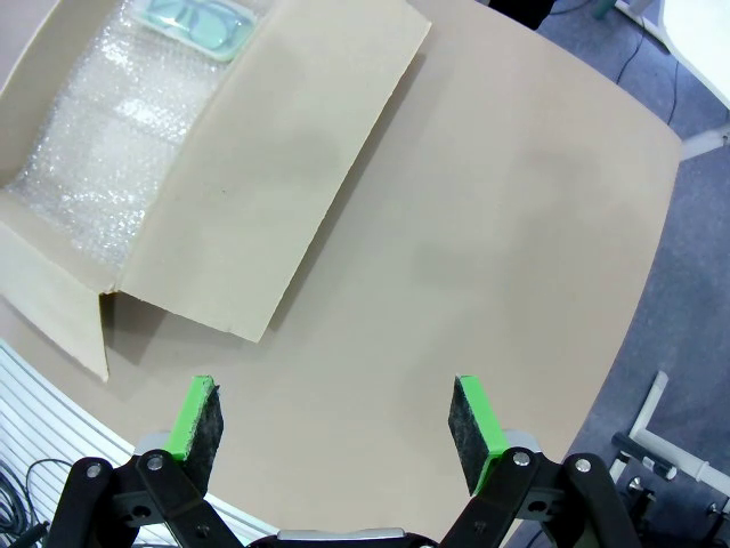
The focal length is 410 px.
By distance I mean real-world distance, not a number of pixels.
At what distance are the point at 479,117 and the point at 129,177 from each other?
354 millimetres

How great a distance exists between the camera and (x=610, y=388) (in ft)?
3.951

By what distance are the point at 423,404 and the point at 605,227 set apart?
0.843 ft

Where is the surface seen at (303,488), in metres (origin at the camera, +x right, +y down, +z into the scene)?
(-0.061, 0.205, 0.374)

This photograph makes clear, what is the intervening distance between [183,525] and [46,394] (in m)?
0.668

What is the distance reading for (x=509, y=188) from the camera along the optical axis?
37.2 cm

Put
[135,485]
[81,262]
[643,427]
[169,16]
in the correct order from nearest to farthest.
[135,485]
[81,262]
[169,16]
[643,427]

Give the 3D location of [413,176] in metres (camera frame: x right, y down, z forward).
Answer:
(0.044, -0.097, 0.371)

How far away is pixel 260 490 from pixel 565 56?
564mm

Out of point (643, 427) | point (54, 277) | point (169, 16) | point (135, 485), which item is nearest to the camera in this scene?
point (135, 485)

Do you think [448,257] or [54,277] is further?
[448,257]

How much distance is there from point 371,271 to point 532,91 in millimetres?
250

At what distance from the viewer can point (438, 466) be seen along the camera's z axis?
1.229 feet

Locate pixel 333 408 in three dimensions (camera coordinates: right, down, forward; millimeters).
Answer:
(-30, 118, 373)

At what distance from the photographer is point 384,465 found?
1.227 feet

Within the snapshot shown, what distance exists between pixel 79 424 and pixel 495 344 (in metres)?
0.610

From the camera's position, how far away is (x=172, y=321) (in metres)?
0.371

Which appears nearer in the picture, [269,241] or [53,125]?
[269,241]

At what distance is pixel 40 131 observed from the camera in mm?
348

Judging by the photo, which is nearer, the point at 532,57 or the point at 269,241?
the point at 269,241

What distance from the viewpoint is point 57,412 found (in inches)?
20.09

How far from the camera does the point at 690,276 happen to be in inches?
47.40

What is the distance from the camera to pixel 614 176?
0.374m
